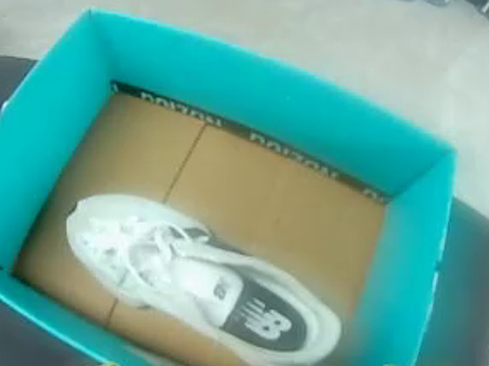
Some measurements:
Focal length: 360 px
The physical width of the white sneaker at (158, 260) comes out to 74 millimeters.
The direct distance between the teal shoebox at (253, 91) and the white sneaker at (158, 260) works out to 194 millimeters.
